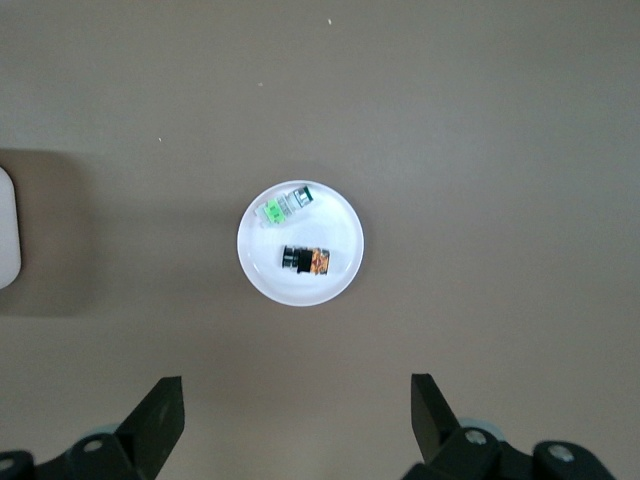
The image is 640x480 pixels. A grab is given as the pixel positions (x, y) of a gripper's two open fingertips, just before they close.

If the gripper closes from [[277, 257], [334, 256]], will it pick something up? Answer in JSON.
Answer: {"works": true}

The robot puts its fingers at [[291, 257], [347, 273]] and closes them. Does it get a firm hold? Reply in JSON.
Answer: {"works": false, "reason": "finger_hits_object"}

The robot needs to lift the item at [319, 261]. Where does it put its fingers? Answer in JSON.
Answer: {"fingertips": [[304, 277], [307, 240]]}

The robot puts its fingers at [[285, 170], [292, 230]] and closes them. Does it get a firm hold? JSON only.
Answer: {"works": true}

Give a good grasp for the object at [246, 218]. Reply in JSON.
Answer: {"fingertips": [[238, 212], [279, 233]]}

